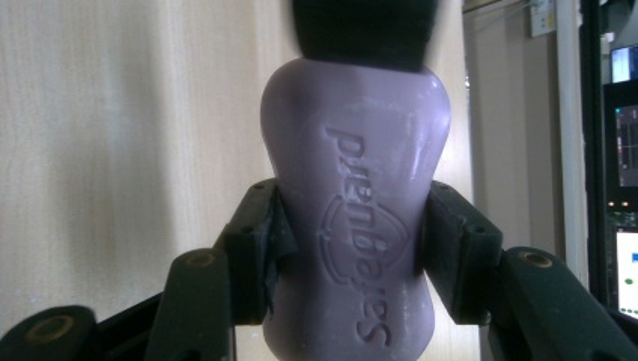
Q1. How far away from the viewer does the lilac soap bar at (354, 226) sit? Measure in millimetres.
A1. 72

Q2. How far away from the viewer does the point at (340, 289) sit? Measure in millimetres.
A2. 74

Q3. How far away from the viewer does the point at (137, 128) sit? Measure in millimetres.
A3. 139

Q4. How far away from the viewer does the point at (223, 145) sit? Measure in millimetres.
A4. 172

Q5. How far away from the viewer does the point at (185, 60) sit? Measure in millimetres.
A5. 155

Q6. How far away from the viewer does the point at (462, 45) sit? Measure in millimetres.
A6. 475

